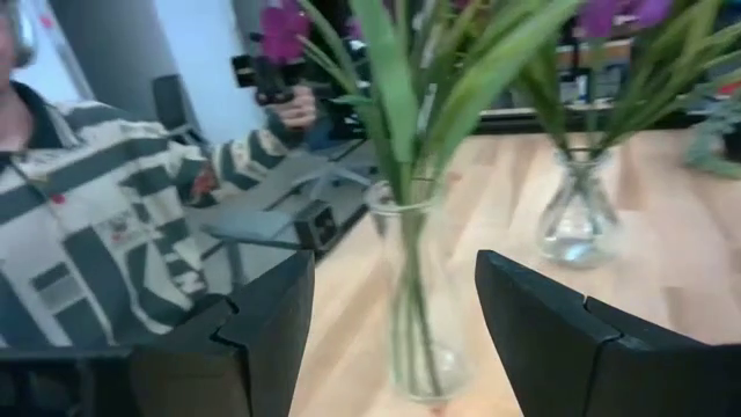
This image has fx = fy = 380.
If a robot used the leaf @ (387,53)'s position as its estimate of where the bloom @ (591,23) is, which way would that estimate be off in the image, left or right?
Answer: left
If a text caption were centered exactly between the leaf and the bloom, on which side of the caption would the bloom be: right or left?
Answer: right
